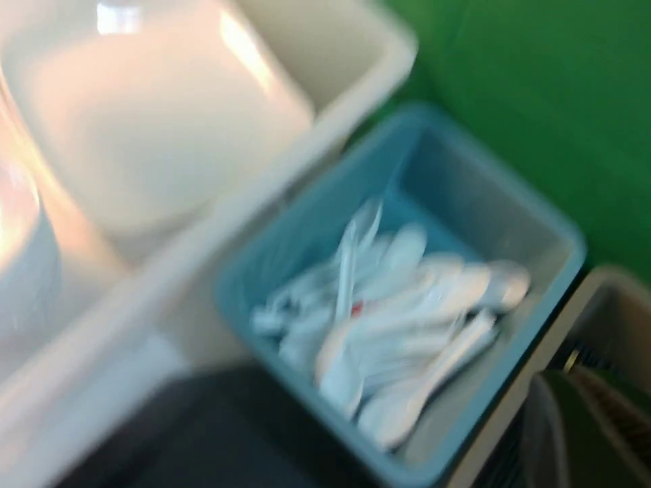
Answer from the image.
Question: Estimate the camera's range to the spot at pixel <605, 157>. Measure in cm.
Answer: Approximately 51.5 centimetres.

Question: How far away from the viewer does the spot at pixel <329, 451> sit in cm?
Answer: Looks like 52.3 centimetres.

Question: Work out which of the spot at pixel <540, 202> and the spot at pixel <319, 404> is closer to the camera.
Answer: The spot at pixel <319, 404>, I think.

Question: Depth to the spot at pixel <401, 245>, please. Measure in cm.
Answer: About 61.2 centimetres from the camera.

